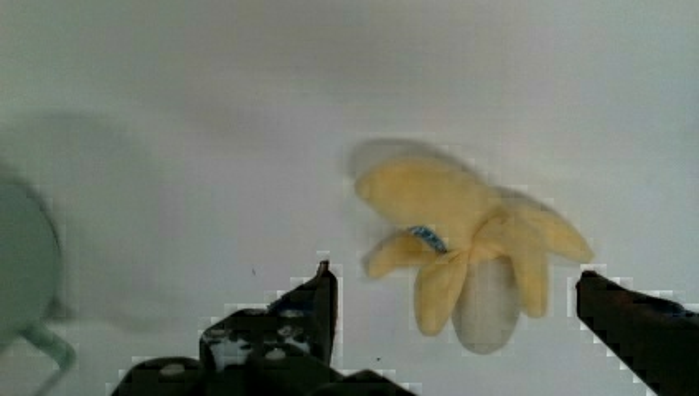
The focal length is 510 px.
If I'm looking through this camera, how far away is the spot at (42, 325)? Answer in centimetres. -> 28.5
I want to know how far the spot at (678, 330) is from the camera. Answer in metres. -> 0.121
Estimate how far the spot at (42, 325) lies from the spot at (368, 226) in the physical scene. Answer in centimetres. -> 19.1
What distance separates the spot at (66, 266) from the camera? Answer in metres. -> 0.287
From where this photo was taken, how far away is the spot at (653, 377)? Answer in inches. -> 5.1
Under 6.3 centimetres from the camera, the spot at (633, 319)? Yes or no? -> no
